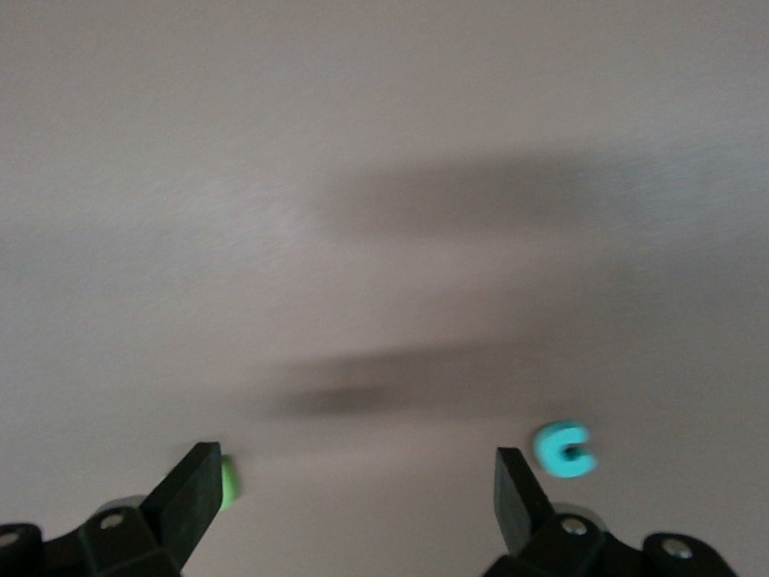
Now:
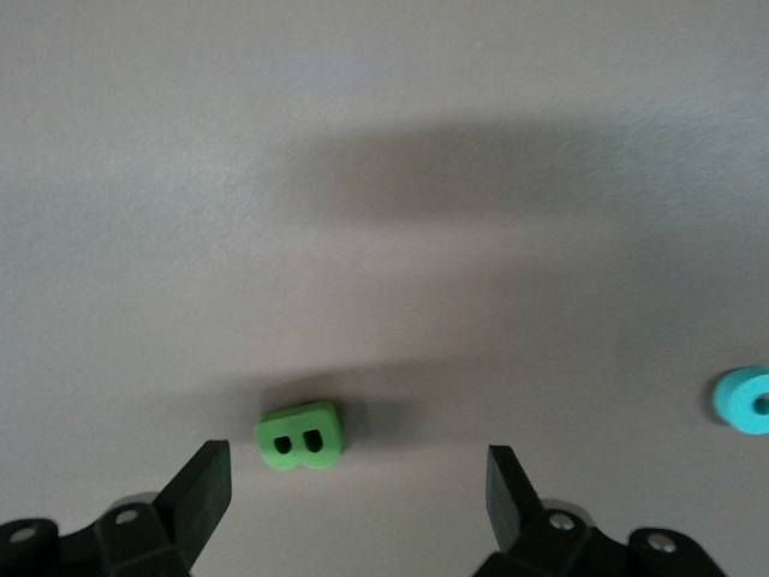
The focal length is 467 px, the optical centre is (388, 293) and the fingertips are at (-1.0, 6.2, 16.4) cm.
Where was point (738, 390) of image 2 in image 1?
[550, 439]
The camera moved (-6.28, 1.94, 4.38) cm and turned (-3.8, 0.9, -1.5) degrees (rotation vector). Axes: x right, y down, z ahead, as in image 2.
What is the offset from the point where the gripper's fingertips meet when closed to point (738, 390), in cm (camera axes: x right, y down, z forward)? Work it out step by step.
In image 1: (550, 439)
Lens distortion: small
Corrected for the turn = (550, 439) rotated by (3.8, -0.9, 1.5) degrees = (536, 409)
Parallax in x = 536 - 738 = -202 px
Pixels from centre = 536 - 388 = 148 px
Depth = (focal length * move right - pixels from centre * move ahead) / parallax = (467 * (-6.28) - 148 * 4.38) / (-202) = (-2932.76 - 648.24) / (-202) = -3581 / (-202) = 17.7 cm
Right of the camera = (x - centre x) * depth / focal length = (738 - 388) * 17.7 / 467 = 13.3 cm
Down from the camera = (y - centre y) * depth / focal length = (390 - 293) * 17.7 / 467 = 3.7 cm
From the fingertips = (right, down, depth) - fingertips = (13.3, 3.7, 17.7) - (-1.0, 6.2, 16.4) = (14.3, -2.5, 1.3) cm
Is that point where the fingertips would close? no
